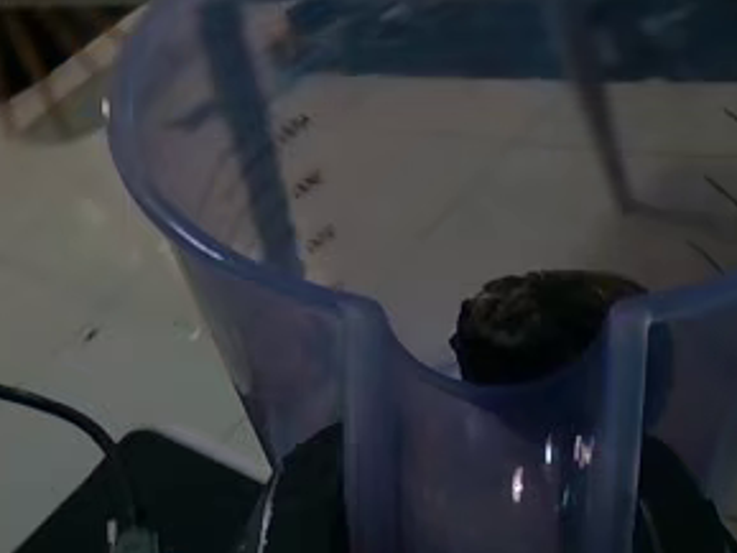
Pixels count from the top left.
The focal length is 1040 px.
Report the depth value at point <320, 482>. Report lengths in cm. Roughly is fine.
8
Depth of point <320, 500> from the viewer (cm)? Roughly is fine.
8
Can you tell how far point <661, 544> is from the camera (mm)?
76
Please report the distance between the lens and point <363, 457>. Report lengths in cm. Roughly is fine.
8
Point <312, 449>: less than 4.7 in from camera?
yes
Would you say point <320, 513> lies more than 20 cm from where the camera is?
no
